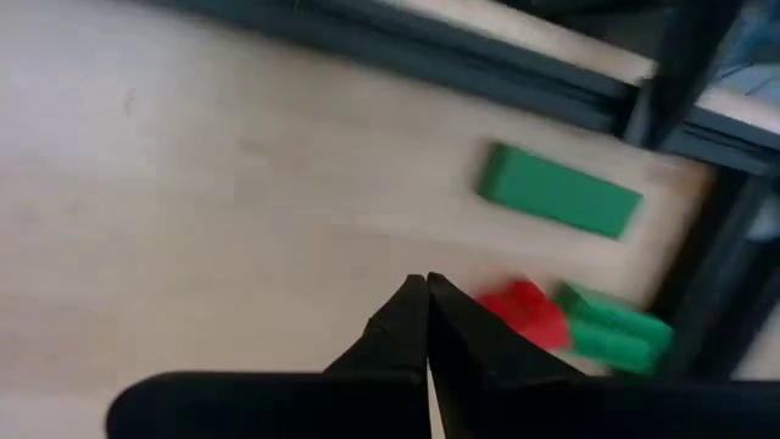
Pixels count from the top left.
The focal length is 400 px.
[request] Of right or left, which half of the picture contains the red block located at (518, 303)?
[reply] right
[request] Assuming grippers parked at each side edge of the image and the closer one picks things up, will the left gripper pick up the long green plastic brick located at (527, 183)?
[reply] no
